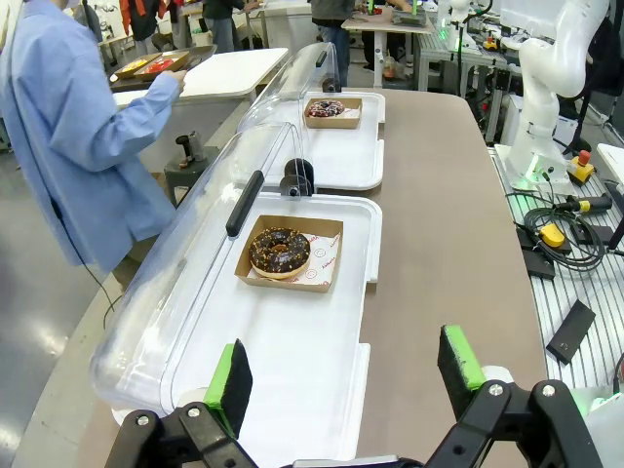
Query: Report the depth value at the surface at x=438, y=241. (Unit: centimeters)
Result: 61.8 centimeters
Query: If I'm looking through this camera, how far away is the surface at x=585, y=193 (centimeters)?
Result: 86.6 centimeters
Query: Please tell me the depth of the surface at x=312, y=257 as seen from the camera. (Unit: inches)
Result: 21.9 inches
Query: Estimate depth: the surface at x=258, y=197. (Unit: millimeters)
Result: 664 millimeters
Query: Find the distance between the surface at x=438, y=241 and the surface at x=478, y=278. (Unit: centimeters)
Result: 10.9 centimeters
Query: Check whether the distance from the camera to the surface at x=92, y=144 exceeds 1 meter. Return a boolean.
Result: false
